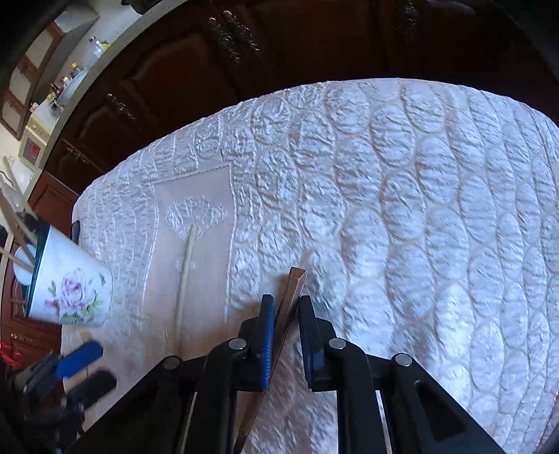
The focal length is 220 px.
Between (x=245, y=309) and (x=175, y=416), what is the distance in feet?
0.310

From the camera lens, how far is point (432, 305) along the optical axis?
9.9cm

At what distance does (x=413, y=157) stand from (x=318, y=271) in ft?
0.318

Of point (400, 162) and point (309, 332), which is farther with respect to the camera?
point (400, 162)

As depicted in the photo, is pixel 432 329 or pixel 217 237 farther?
pixel 217 237

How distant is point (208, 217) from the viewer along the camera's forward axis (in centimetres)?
16.9

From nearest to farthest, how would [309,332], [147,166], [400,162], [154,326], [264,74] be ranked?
[309,332]
[400,162]
[154,326]
[147,166]
[264,74]

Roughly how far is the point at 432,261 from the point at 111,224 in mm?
347

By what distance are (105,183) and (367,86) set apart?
32.9 cm

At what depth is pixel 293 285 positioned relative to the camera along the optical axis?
124 mm

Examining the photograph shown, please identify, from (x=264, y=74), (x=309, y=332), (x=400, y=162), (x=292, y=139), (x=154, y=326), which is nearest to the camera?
(x=309, y=332)

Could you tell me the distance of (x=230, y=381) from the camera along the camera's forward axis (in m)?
0.061

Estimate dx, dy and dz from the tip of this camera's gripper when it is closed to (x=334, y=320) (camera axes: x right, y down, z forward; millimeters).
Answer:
(29, 5, -12)

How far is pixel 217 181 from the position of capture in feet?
0.531

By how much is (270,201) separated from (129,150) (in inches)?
32.29

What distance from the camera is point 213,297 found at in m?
0.147

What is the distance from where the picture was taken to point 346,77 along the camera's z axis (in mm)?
403

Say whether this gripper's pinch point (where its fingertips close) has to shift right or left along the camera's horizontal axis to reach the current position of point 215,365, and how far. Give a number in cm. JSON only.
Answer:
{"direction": "left", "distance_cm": 2.5}

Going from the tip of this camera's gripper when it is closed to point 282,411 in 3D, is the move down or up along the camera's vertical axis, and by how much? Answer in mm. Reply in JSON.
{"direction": "down", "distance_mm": 63}

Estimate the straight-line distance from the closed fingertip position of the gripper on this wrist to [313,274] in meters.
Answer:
0.027

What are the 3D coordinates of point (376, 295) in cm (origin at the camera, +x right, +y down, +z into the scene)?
(5.5, 2.7, 11.4)

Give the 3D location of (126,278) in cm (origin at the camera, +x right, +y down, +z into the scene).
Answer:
(-17.4, 3.4, 19.5)

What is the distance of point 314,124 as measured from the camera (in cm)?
12.8

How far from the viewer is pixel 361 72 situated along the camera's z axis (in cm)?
38.2

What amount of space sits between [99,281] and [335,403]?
276mm

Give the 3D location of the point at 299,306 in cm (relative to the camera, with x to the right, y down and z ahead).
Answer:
(0.9, 3.1, 11.2)

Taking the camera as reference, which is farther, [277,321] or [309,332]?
[277,321]
